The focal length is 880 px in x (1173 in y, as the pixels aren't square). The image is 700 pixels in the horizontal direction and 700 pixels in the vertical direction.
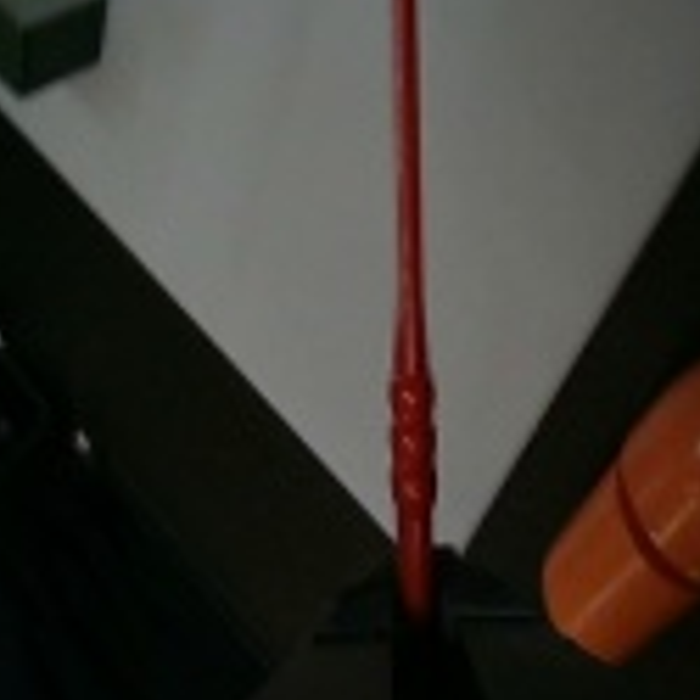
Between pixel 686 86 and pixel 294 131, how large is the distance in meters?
0.116

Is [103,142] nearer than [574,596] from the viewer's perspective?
No

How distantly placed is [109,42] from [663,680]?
0.246 m

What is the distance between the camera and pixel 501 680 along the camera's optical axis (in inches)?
3.72

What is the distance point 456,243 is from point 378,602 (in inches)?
5.95

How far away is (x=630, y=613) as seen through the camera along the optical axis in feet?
0.804

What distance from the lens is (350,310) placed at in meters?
0.292

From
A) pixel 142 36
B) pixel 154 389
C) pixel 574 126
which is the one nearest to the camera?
pixel 574 126

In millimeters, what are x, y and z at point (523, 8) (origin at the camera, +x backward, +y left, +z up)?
(-219, -42, 61)

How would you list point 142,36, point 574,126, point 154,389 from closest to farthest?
1. point 574,126
2. point 142,36
3. point 154,389

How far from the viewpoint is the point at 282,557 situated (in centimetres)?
38.4

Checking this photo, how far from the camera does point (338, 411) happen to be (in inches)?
12.47

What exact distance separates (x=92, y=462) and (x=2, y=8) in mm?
201

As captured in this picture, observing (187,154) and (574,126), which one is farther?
(187,154)

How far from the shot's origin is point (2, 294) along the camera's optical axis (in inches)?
16.86

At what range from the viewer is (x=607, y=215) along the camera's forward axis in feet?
0.755

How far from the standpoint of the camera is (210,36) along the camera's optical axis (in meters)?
0.279

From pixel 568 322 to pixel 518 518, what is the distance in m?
0.064

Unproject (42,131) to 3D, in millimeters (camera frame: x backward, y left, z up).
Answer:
(-355, 121, 63)

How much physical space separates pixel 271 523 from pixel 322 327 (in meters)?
0.099

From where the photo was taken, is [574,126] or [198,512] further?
[198,512]

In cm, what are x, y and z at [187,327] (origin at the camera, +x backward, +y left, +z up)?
(-35.2, 6.4, 0.6)

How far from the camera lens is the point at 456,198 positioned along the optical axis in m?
0.252
